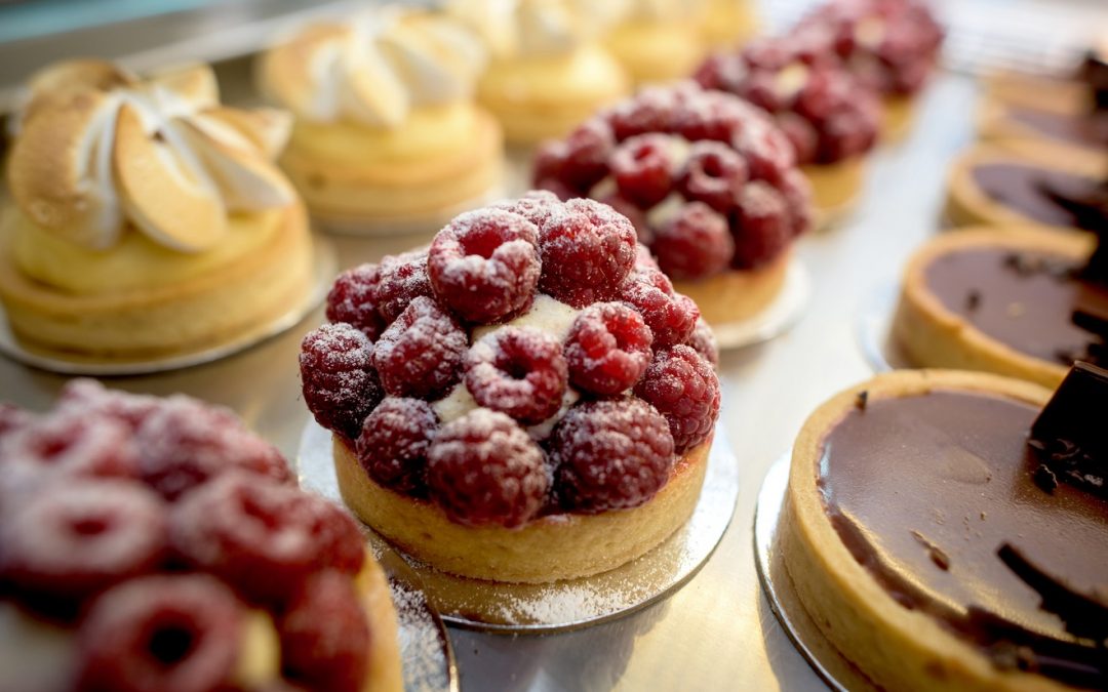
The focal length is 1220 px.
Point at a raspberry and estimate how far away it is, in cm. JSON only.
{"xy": [261, 536], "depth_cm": 18.8}
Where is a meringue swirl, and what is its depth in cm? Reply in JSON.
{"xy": [141, 157], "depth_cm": 30.6}
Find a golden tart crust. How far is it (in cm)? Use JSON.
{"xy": [533, 539], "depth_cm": 24.3}
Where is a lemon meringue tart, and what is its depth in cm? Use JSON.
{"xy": [386, 116], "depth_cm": 38.0}
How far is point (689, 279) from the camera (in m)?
0.32
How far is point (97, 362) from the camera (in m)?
0.32
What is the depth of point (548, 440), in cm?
23.8
